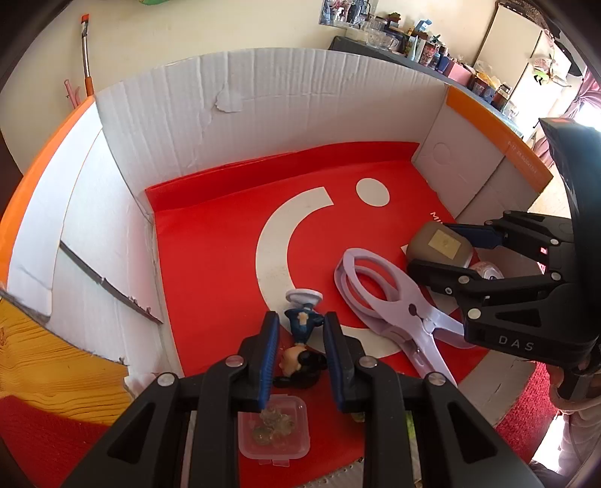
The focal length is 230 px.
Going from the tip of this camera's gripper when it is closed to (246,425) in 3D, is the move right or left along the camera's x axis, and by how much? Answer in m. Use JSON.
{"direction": "left", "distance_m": 0.027}

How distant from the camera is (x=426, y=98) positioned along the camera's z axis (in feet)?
0.51

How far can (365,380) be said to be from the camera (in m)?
0.07

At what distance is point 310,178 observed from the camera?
0.19 meters

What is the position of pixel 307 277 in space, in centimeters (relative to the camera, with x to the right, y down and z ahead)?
(0.4, 1.1, 14.9)

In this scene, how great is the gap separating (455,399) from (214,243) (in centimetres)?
15.8

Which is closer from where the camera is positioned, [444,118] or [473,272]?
[473,272]

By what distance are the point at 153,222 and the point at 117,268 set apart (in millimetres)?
78

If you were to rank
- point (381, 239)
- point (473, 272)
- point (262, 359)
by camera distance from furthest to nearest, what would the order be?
point (381, 239), point (473, 272), point (262, 359)

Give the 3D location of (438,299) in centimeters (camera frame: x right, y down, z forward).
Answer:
(10.5, 3.0, 15.3)

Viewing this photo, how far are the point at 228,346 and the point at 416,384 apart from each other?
10.0cm

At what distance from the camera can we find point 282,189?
18.1 centimetres

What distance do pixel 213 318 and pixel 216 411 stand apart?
8.2 centimetres

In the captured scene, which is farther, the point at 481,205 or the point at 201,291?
the point at 481,205

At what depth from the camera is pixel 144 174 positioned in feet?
0.40

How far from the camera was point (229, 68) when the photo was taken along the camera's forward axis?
95mm

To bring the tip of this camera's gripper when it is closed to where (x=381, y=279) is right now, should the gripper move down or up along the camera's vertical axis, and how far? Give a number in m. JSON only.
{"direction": "up", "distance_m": 0.022}

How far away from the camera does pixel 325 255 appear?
0.523 feet

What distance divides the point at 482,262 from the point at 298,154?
0.17m

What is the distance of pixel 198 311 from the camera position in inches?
5.06

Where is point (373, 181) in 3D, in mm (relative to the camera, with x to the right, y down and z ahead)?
(69, -75, 202)

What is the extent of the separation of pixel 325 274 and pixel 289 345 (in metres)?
0.05

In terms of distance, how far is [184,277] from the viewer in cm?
13.7

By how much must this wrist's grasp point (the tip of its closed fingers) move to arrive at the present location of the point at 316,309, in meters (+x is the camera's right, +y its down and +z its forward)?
(0.009, -0.005, 0.009)

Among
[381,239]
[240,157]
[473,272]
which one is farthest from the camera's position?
[381,239]

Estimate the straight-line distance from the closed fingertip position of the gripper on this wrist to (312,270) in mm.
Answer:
37
